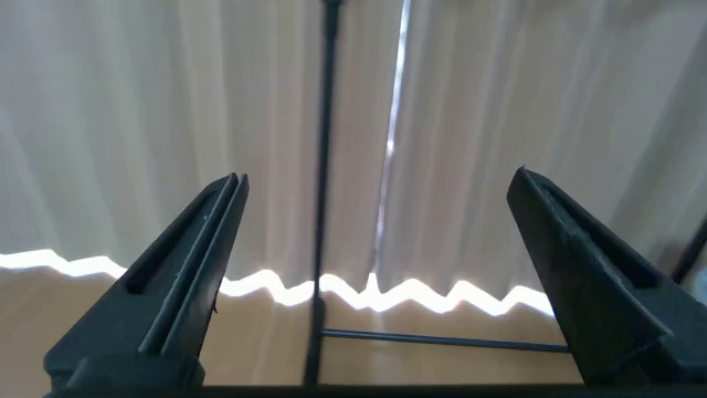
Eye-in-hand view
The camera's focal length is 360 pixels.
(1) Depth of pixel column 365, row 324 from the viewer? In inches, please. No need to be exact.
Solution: 39 in
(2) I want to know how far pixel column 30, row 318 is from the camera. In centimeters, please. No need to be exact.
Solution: 92 cm
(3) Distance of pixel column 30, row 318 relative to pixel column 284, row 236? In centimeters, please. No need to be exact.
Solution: 68 cm
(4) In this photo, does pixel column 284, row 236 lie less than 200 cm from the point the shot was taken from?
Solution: yes
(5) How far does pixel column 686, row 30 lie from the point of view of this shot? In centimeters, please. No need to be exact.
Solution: 75 cm
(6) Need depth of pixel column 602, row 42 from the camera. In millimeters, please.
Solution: 769 mm
